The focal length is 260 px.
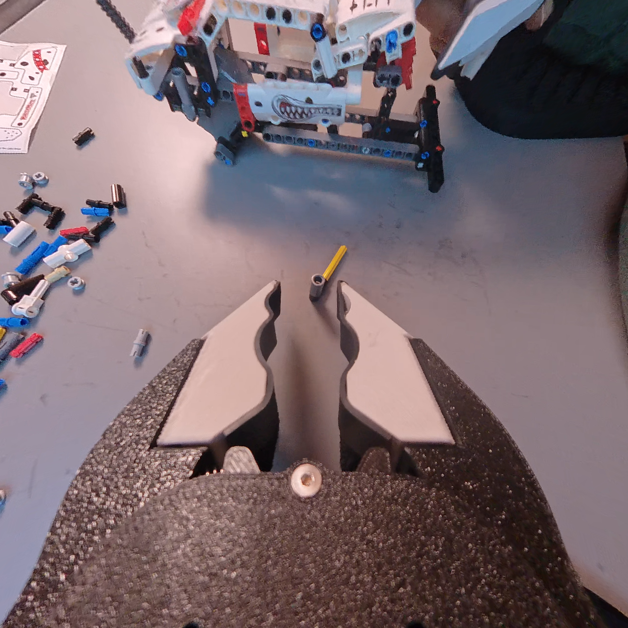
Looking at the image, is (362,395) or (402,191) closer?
(362,395)

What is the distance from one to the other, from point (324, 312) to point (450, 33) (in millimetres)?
238

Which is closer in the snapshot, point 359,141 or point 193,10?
point 193,10

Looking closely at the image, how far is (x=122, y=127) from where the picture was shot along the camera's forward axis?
0.214 metres

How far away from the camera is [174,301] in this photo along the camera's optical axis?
0.548 feet

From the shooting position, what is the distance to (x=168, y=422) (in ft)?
0.219

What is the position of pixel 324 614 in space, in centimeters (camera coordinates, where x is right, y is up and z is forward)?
(0.1, -4.3, 3.7)

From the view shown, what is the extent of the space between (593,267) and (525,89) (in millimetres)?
170

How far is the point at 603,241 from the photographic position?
207mm

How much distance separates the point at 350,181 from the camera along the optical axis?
0.211 meters

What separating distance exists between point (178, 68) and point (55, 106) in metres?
0.150

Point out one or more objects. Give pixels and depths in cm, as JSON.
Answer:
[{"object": "short yellow axle", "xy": [334, 261], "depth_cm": 17.7}, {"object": "sticker sheet", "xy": [24, 95], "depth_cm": 21.5}, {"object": "grey pin", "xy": [140, 343], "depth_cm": 15.1}, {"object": "grey connector", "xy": [317, 287], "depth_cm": 16.2}]

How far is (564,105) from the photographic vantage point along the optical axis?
0.230 m

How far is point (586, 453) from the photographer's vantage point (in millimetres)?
152

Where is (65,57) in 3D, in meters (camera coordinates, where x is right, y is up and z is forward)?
(-0.223, 0.231, 0.237)

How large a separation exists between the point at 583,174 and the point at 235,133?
0.972ft

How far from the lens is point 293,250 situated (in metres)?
0.186

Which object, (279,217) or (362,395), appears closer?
(362,395)
